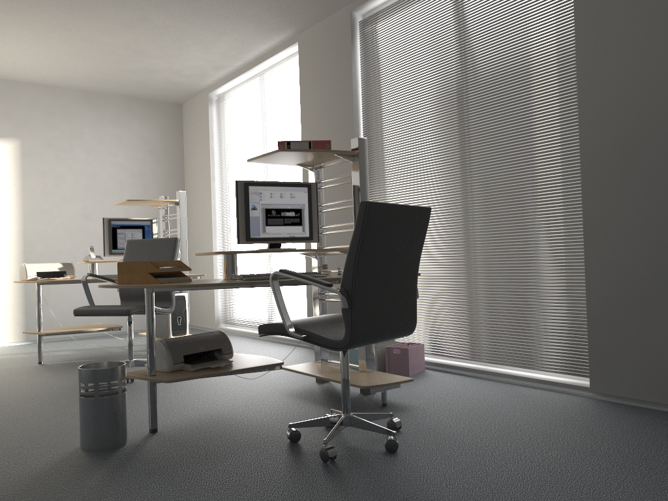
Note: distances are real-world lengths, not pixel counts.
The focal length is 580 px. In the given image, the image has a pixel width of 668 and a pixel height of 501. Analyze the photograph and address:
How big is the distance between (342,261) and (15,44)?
3.76 m

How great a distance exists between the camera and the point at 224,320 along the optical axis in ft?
23.5

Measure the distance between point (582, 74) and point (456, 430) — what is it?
6.86ft

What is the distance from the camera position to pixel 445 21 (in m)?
4.16

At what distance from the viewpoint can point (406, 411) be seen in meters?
3.07

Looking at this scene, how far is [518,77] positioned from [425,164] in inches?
37.0

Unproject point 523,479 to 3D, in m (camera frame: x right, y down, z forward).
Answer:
(0.69, 0.83, 2.10)

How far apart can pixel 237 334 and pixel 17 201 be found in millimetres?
2901

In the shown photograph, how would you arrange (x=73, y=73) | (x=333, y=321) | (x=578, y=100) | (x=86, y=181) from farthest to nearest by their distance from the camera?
(x=86, y=181)
(x=73, y=73)
(x=578, y=100)
(x=333, y=321)

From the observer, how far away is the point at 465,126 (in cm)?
403

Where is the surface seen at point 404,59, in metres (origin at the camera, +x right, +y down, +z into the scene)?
(0.55, -1.49, 4.50)

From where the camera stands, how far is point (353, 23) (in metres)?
4.93

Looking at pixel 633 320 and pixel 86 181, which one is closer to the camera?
pixel 633 320

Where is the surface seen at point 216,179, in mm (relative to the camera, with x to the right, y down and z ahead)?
(-1458, -876, 7164)

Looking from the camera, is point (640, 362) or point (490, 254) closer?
point (640, 362)

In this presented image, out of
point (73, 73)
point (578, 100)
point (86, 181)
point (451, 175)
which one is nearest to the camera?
point (578, 100)

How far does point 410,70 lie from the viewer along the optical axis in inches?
175

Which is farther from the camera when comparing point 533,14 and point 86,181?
point 86,181

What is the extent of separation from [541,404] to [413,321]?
1041 millimetres

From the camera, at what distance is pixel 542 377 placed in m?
3.57

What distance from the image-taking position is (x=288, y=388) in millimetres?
3747

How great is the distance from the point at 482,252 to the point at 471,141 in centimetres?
77

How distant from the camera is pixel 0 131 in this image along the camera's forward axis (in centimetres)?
647
